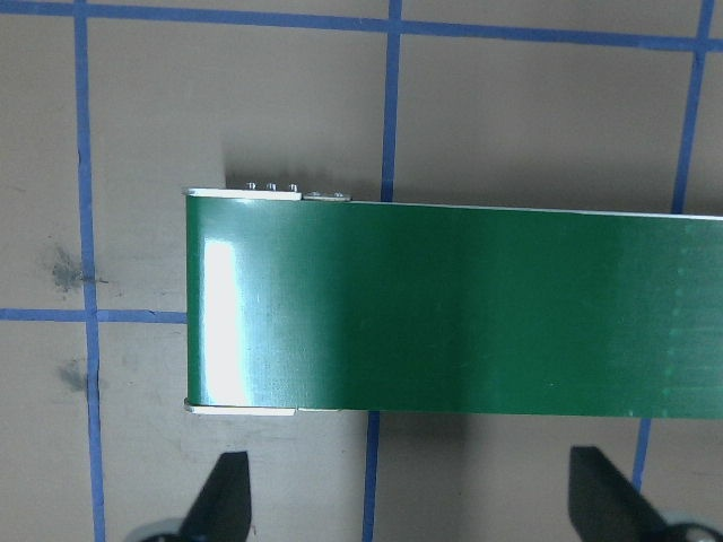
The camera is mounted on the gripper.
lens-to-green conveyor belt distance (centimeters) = 37
